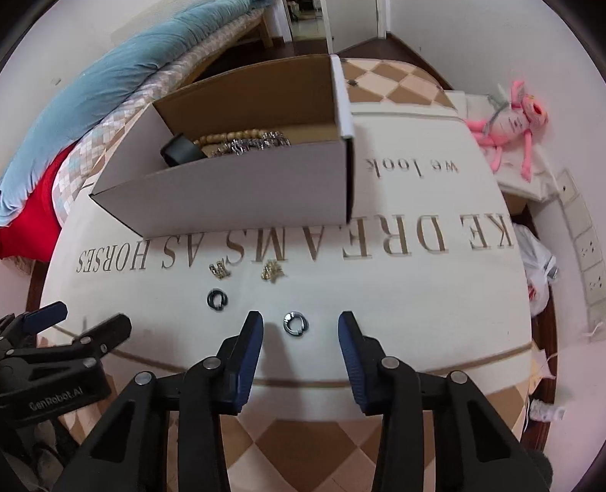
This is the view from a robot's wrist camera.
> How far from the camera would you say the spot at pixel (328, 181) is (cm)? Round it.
11 cm
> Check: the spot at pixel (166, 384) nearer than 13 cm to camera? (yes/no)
yes
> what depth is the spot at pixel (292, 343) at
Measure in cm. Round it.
13 cm
